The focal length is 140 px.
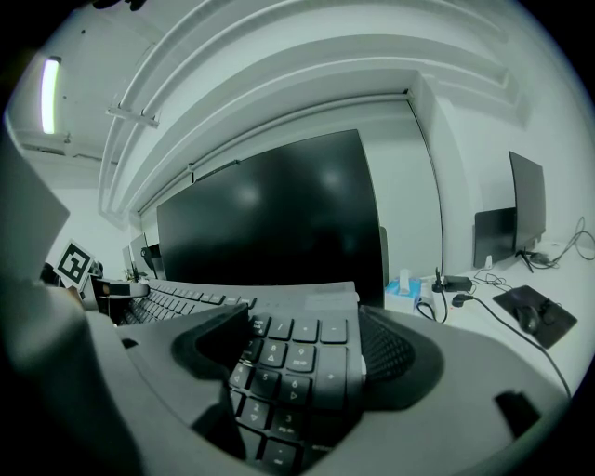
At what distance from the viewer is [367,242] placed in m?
0.196

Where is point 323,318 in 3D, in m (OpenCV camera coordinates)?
(0.017, 0.055, 0.086)

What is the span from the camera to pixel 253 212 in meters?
0.235

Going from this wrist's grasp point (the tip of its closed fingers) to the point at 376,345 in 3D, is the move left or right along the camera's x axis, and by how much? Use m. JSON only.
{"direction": "right", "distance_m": 0.049}

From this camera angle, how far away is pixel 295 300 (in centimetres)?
10.2

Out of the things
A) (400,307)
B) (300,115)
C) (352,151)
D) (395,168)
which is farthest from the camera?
(300,115)

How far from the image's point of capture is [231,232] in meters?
0.249

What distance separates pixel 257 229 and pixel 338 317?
0.191 metres

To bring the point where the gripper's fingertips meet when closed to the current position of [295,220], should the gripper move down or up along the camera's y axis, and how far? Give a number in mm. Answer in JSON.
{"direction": "up", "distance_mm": 79}

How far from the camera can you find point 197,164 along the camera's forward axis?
1.003m

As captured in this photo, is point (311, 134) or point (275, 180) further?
point (311, 134)

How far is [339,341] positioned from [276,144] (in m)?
1.010

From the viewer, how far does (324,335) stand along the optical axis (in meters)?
0.075

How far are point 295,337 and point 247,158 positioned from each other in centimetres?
27.6

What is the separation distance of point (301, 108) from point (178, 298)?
1075 millimetres

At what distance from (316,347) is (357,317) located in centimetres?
3.3

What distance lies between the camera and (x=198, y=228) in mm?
269

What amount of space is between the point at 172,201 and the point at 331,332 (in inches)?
17.31

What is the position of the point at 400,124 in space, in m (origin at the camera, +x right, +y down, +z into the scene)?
(0.603, -0.675, 0.592)

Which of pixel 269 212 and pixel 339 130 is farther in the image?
pixel 339 130

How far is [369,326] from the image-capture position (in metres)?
0.068

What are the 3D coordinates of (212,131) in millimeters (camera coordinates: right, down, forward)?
(-598, -732, 745)

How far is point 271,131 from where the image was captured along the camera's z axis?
0.810 metres

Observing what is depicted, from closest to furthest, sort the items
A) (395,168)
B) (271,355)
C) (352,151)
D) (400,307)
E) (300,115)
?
1. (271,355)
2. (352,151)
3. (400,307)
4. (395,168)
5. (300,115)

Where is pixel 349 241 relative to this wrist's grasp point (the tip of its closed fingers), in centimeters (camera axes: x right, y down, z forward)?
(8.1, -4.7, 9.5)

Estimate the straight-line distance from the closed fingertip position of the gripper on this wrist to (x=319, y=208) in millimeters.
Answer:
145

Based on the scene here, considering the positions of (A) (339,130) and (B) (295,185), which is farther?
(A) (339,130)
